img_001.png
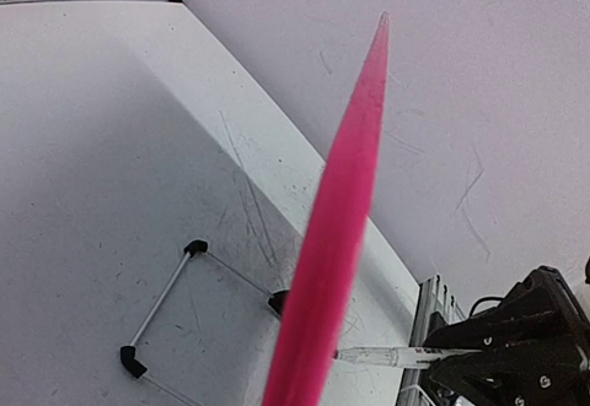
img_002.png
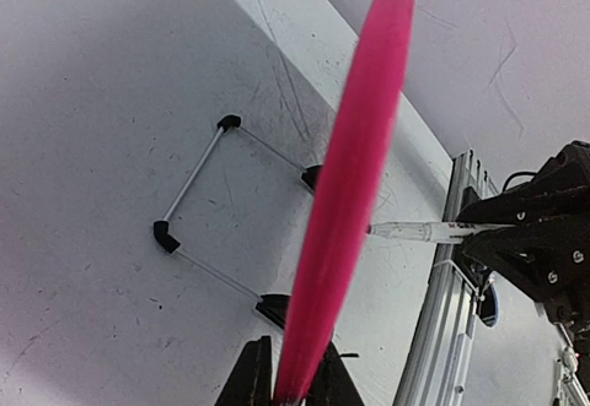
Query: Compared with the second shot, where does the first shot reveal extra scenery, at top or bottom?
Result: Top
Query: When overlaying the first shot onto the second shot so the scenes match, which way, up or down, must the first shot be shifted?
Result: Up
